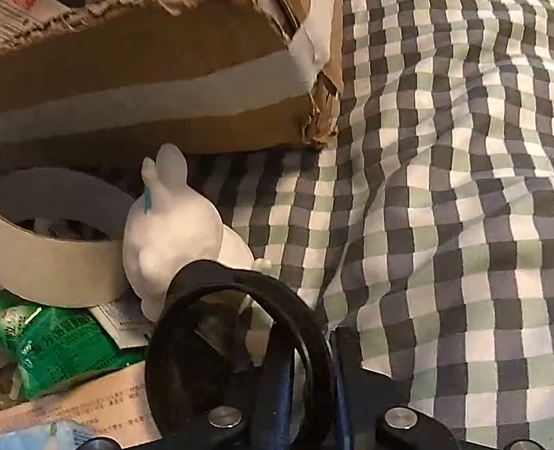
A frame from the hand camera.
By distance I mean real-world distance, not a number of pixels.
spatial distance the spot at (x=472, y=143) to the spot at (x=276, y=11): 4.1 inches
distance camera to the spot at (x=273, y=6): 3.5 inches
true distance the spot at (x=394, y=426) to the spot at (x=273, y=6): 3.8 inches
